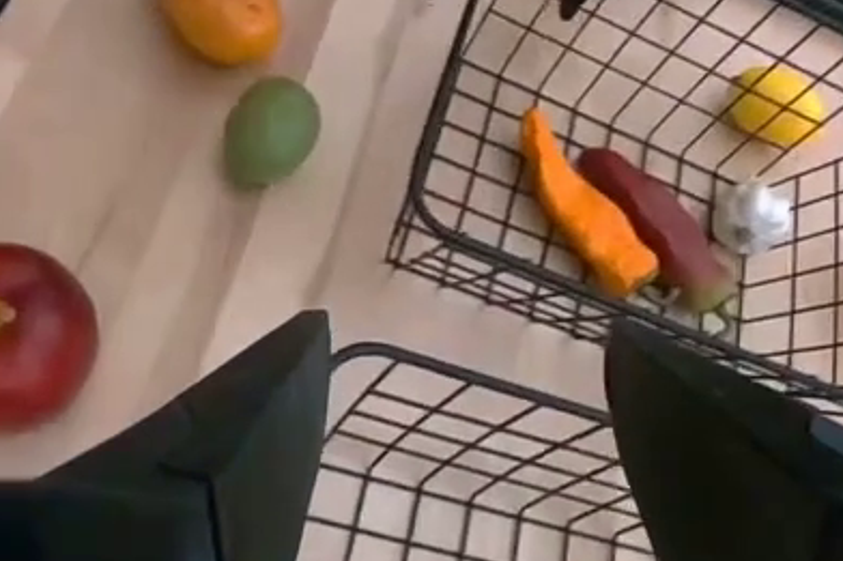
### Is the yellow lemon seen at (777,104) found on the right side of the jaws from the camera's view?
Yes.

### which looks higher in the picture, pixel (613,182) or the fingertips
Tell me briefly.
In the picture, pixel (613,182) appears higher than the fingertips.

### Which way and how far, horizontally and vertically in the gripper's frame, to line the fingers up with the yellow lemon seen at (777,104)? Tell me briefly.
You'd move 23.8 centimetres to the right and 3.5 centimetres down.

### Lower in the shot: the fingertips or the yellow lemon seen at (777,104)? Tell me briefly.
The fingertips are lower in the shot.

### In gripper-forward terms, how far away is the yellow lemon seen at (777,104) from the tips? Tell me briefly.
37.9 centimetres ahead.

